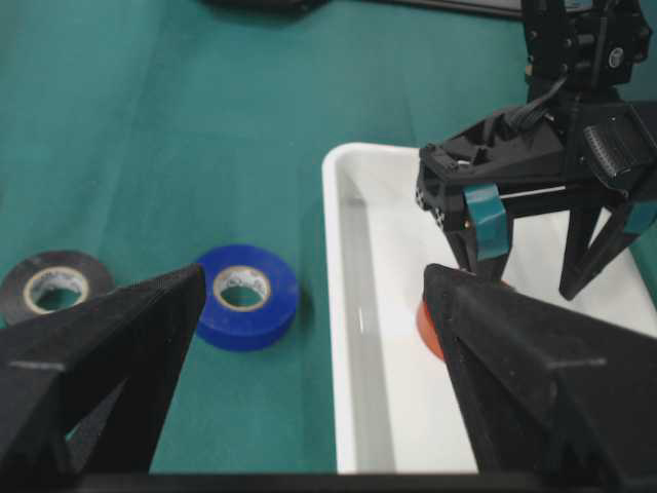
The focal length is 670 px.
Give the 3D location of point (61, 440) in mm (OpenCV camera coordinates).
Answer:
(-35, 24, 88)

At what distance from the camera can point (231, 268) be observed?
0.435 metres

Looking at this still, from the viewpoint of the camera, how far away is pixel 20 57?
56.6cm

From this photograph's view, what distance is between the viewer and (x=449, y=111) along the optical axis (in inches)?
24.47

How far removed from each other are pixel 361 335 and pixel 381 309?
0.027m

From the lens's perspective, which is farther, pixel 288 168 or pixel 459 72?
pixel 459 72

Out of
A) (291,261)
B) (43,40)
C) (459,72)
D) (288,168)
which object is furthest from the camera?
(459,72)

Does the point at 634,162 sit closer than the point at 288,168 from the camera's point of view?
Yes

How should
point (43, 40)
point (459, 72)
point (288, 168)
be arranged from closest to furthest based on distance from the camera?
point (288, 168), point (43, 40), point (459, 72)

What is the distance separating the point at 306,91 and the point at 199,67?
98 millimetres

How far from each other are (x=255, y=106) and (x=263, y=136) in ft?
0.129

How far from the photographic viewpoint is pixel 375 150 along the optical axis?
49.6cm

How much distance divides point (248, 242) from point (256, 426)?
14.1cm

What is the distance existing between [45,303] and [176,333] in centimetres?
31.4

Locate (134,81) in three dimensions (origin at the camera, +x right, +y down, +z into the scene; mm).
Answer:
(-163, -149, 570)

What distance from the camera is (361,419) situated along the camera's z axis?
0.398 meters

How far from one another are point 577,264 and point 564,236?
0.174 m

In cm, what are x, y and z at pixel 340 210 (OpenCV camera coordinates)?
(1.1, -3.2, 46.1)

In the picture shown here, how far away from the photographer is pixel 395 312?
0.455 m

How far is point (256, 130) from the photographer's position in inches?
21.88

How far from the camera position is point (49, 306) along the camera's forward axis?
1.355ft

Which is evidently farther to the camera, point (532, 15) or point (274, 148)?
point (274, 148)

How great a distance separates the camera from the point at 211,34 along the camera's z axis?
63.7 centimetres
